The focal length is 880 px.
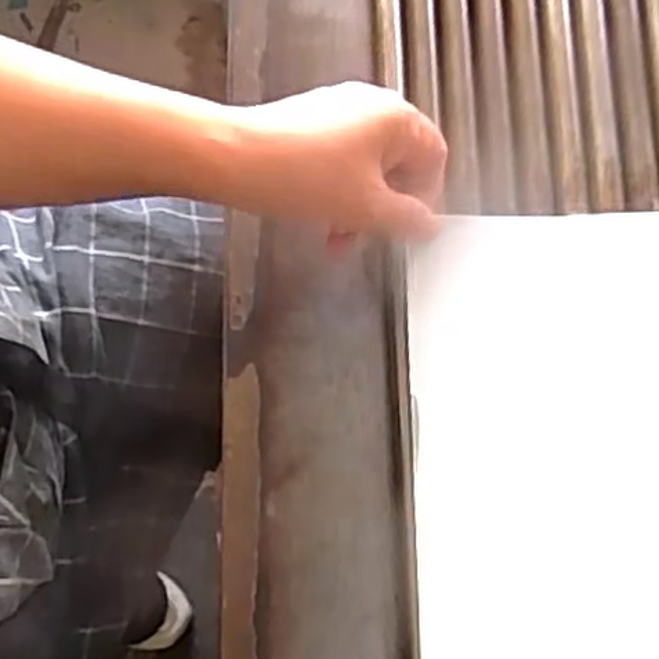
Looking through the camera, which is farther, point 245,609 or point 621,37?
point 621,37

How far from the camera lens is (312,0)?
52.3 centimetres

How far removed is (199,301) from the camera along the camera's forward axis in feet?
1.779

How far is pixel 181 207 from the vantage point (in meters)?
0.554

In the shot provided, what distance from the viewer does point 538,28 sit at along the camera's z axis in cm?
50.4

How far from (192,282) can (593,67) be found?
25.7 centimetres

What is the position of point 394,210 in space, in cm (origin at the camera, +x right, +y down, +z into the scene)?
(2.9, -5.3, 40.8)

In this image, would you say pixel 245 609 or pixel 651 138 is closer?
pixel 245 609

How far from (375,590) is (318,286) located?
0.532 ft

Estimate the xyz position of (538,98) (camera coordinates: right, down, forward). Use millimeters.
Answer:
(111, -123, 493)

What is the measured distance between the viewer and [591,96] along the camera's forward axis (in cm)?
49.1

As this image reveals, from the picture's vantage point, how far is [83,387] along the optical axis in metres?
0.514

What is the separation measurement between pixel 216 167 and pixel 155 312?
0.183 m

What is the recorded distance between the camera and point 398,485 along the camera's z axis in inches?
17.88

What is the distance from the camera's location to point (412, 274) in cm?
45.1

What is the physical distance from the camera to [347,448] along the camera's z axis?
457 millimetres

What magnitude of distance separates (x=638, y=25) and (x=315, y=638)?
0.369 m

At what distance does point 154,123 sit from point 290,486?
19.6cm

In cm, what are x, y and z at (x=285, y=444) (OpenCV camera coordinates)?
(-2.4, 6.0, 45.4)

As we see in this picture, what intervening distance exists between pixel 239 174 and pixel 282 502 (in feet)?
0.564
